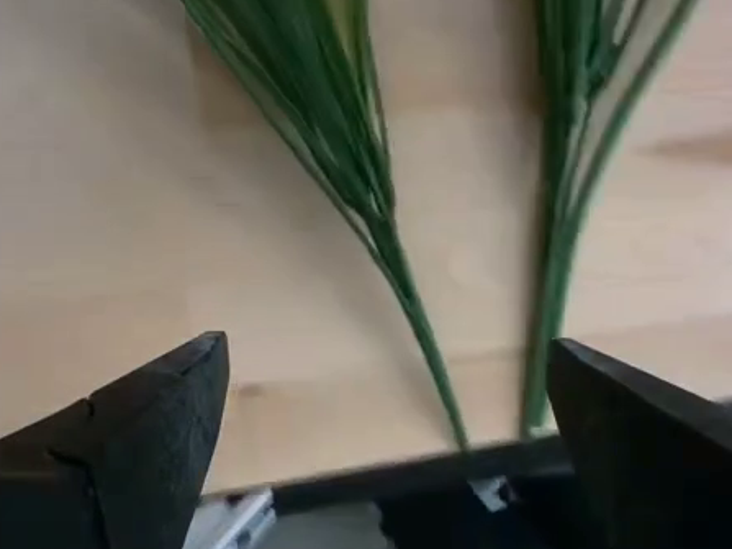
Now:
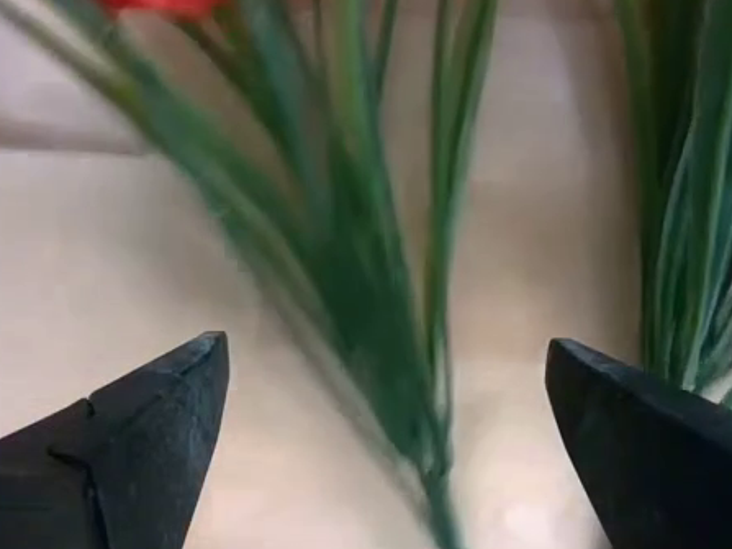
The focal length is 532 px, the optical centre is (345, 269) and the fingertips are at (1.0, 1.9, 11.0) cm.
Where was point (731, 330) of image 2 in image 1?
[608, 37]
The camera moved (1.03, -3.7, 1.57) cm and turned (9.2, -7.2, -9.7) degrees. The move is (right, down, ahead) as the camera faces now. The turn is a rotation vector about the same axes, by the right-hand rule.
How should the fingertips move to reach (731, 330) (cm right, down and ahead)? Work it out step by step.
In image 1: (608, 37)
Lens distortion: small
Corrected for the turn = (608, 37) rotated by (-9.2, 7.2, 9.7) degrees = (711, 172)
Shift in y = 172 - 330 = -158 px
Pixels from centre = 172 - 269 = -97 px
Depth = (focal length × move down - pixels from centre × move ahead) / shift = (532 × (-3.7) - (-97) × 1.57) / (-158) = (-1968.4 - (-152.29)) / (-158) = -1816.11 / (-158) = 11.5 cm
Right of the camera = (x - centre x) × depth / focal length = (731 - 345) × 11.5 / 532 = 8.3 cm
Down from the camera = (y - centre y) × depth / focal length = (330 - 269) × 11.5 / 532 = 1.3 cm
From the fingertips = (right, down, depth) - fingertips = (8.3, 1.3, 11.5) - (1.0, 1.9, 11.0) = (7.3, -0.6, 0.5) cm
Would the fingertips close on that exact spot? no
